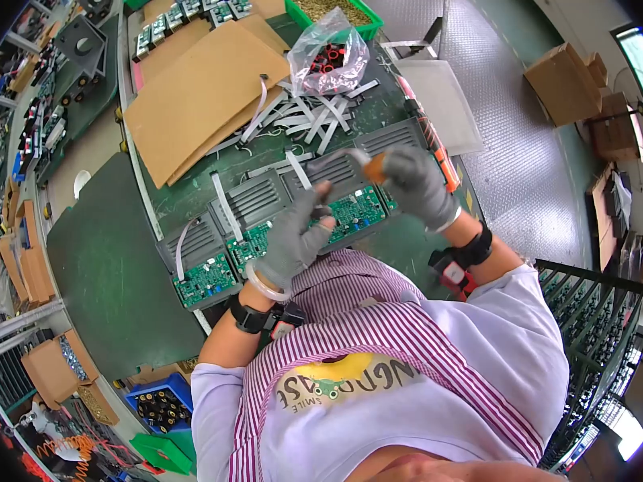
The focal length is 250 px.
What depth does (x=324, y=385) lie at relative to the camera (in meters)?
0.218

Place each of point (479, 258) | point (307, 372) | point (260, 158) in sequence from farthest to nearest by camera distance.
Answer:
point (260, 158)
point (479, 258)
point (307, 372)

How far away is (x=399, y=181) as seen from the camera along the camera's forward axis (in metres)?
0.271

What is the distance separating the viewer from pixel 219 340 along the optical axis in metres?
0.295

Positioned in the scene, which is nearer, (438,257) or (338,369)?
(338,369)

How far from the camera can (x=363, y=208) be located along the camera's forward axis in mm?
439

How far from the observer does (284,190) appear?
457 millimetres

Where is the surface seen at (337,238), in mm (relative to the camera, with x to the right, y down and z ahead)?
(29, -5, 443)

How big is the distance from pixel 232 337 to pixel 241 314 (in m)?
0.036

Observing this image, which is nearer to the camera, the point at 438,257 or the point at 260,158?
the point at 438,257

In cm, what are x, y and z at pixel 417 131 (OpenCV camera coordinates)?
(20.2, -22.9, 45.3)

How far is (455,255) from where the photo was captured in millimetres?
303

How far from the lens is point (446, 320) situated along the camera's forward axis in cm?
22.2

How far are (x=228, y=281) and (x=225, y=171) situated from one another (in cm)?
24.5

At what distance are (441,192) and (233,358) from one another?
34.1 centimetres

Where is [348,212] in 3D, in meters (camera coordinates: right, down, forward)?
(0.048, -0.052, 0.441)

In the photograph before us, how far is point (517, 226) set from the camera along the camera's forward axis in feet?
4.535

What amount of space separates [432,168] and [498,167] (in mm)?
1573

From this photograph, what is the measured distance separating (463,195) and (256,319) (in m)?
1.444

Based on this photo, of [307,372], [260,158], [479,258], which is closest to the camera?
[307,372]

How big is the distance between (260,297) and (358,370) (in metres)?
0.152

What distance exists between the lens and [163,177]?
1.530ft

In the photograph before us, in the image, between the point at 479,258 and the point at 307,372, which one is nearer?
the point at 307,372
